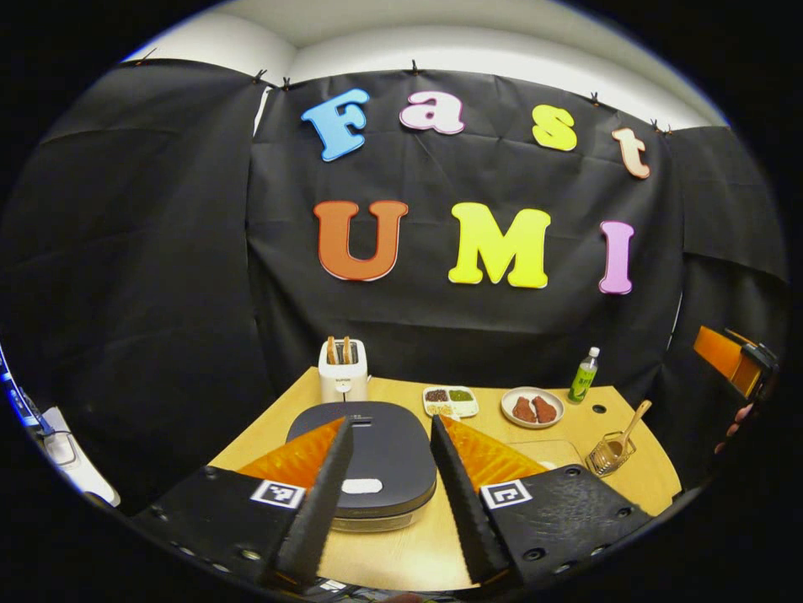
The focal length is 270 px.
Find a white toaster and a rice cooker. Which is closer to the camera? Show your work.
White toaster: at (343, 371), depth ~ 56.4 cm
Rice cooker: at (378, 441), depth ~ 31.9 cm
Compare the depths: 31.9 < 56.4
Closer: rice cooker
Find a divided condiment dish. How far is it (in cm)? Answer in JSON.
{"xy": [451, 401], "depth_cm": 67.3}
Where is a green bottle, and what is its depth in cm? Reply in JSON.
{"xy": [583, 375], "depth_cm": 58.8}
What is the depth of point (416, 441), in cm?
32.0
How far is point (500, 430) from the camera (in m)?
0.54
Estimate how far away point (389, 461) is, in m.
0.28
